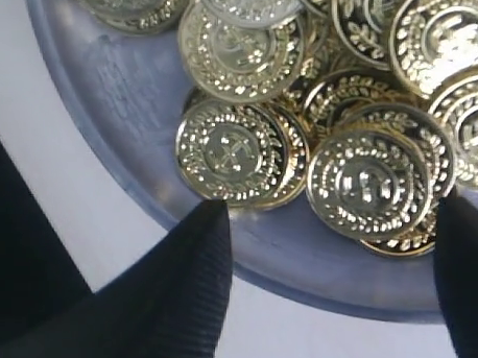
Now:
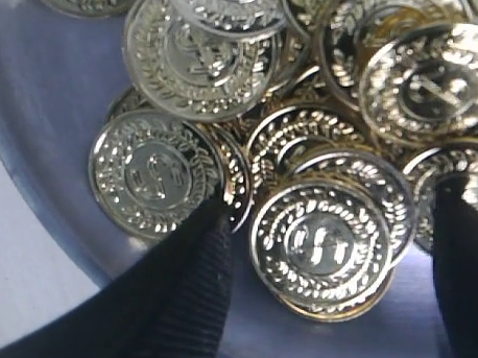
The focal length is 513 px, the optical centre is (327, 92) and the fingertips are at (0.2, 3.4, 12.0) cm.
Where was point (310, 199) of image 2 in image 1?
[346, 148]
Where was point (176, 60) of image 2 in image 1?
[224, 56]
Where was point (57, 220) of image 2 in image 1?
[156, 207]
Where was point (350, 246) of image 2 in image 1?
[392, 181]
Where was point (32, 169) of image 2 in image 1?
[129, 169]
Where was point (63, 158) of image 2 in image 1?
[150, 154]
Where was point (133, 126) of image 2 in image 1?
[203, 114]
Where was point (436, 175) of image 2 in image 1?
[460, 109]
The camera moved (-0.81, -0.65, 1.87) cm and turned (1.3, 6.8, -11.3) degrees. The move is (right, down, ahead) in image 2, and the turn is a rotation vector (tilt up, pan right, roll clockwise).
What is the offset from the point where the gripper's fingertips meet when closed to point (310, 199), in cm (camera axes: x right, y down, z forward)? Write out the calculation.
Same point in image 1: (346, 148)
Lens distortion: small
With the camera's turn undone = (346, 148) rotated by (-1.3, -6.8, 11.3) degrees = (273, 157)
Disparity in y = 157 - 199 = -42 px
Pixels from centre = 157 - 92 = 65 px
Depth = (focal length × move down - pixels from centre × move ahead) / disparity = (513 × (-0.65) - 65 × 1.87) / (-42) = (-333.45 - 121.55) / (-42) = -455 / (-42) = 10.8 cm
Right of the camera = (x - centre x) × depth / focal length = (310 - 327) × 10.8 / 513 = -0.4 cm
Down from the camera = (y - centre y) × depth / focal length = (199 - 92) × 10.8 / 513 = 2.3 cm
From the fingertips = (right, down, depth) - fingertips = (-0.4, 2.3, 10.8) - (0.2, 3.4, 12.0) = (-0.6, -1.1, -1.2) cm
Between the fingers? maybe
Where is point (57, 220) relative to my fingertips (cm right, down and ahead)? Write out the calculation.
Same point in image 1: (156, 207)
Lens distortion: small
With the camera's turn undone = (156, 207) rotated by (-1.3, -6.8, 11.3) degrees = (63, 181)
Disparity in y = 181 - 220 = -39 px
Pixels from centre = 181 - 92 = 89 px
Depth = (focal length × move down - pixels from centre × move ahead) / disparity = (513 × (-0.65) - 89 × 1.87) / (-39) = (-333.45 - 166.43) / (-39) = -499.88 / (-39) = 12.8 cm
Right of the camera = (x - centre x) × depth / focal length = (57 - 327) × 12.8 / 513 = -6.7 cm
Down from the camera = (y - centre y) × depth / focal length = (220 - 92) × 12.8 / 513 = 3.2 cm
From the fingertips = (right, down, depth) - fingertips = (-6.7, 3.2, 12.8) - (0.2, 3.4, 12.0) = (-6.9, -0.2, 0.8) cm
Between the fingers? no
